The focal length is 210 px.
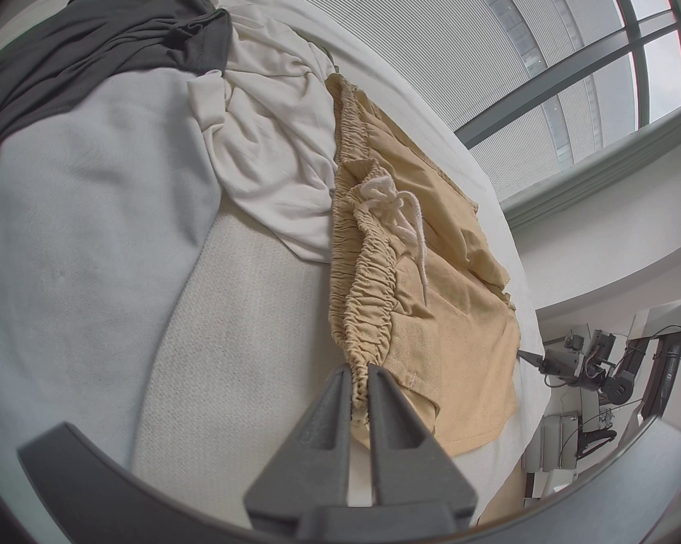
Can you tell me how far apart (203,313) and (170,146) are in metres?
0.09

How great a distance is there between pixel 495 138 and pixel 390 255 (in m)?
1.54

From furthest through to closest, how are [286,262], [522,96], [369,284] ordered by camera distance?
1. [522,96]
2. [286,262]
3. [369,284]

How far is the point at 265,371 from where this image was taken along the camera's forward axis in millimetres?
106

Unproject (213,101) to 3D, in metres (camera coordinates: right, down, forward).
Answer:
(-0.077, -0.099, 0.093)

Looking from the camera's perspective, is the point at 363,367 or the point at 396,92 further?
the point at 396,92

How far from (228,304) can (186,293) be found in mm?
23

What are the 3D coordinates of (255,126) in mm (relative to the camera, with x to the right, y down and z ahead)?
(-56, -92, 115)

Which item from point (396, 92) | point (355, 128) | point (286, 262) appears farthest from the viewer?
point (396, 92)

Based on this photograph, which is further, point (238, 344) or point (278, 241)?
point (278, 241)

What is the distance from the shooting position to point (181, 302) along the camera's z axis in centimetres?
9.2

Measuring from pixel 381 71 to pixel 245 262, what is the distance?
2.309ft

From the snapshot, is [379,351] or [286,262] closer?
[379,351]

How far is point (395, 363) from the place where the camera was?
0.335 ft

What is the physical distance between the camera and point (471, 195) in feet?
1.78

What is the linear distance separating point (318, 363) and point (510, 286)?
0.62m

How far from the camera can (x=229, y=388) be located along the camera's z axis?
0.09m

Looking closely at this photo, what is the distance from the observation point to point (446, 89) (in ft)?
2.85

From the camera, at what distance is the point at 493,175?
49.40 inches

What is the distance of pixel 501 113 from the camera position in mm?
857

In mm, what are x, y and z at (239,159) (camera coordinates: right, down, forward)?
(-61, -66, 111)

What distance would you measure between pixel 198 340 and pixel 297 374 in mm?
56

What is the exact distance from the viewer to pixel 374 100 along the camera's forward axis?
324mm
